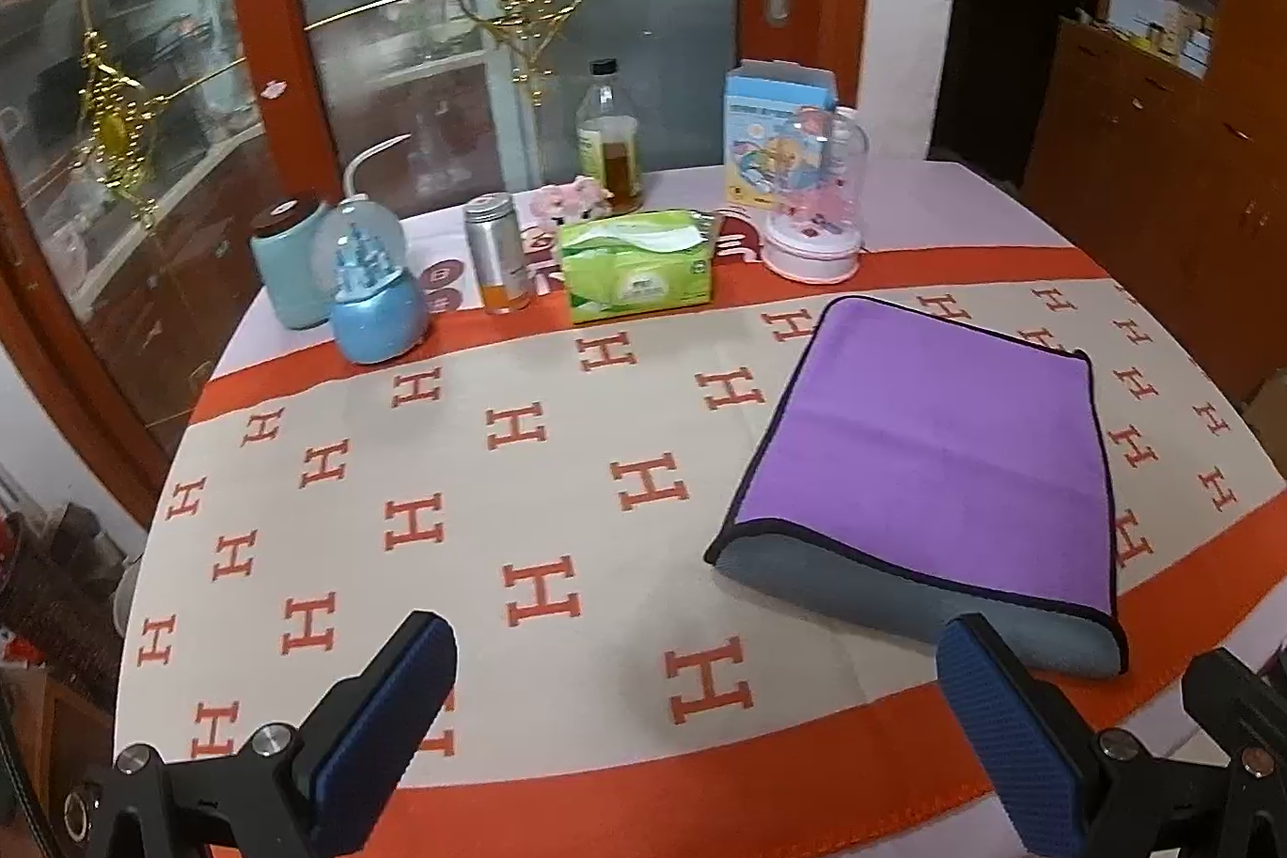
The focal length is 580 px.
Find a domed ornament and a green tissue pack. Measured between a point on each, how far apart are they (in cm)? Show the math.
Domed ornament: pixel (817, 213), depth ≈ 53.4 cm
Green tissue pack: pixel (638, 267), depth ≈ 49.4 cm
Difference in the image plane ≈ 18.8 cm
Depth difference = 53.4 - 49.4 = 4.0 cm
Total distance = √(difference in the image plane² + depth difference²) = √(18.8² + 4.0²) = 19.2 cm
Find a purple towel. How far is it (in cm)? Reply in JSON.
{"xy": [939, 458], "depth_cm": 41.3}
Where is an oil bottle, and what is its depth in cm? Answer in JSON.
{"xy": [612, 138], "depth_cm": 60.1}
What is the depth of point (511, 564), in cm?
36.4
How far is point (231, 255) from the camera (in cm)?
71.3
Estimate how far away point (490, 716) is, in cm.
29.7
